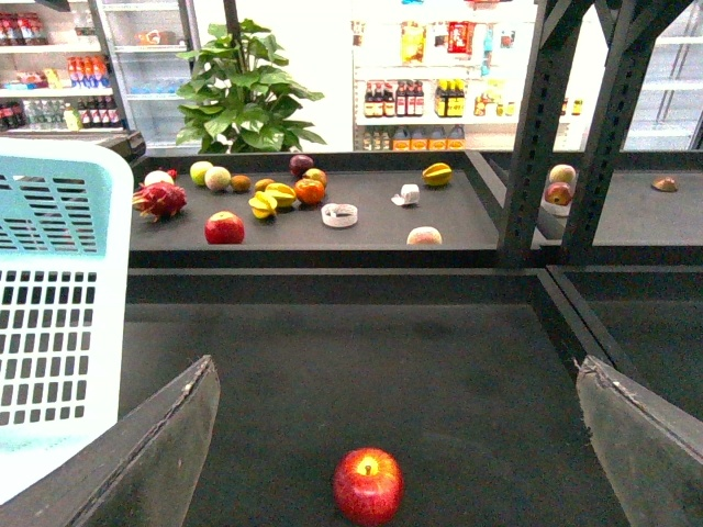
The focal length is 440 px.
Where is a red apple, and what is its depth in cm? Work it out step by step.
Pixel: (368, 484)
Endpoints: (333, 486), (403, 486)
Size in pixels = 403 - 333 = 70 px
Physical size ≈ 7.6 cm
Distance = focal length · physical size / size in pixels = 440 · 7.6 / 70 = 47.8 cm
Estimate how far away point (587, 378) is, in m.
0.095
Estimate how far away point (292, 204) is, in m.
1.276
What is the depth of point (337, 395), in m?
0.651
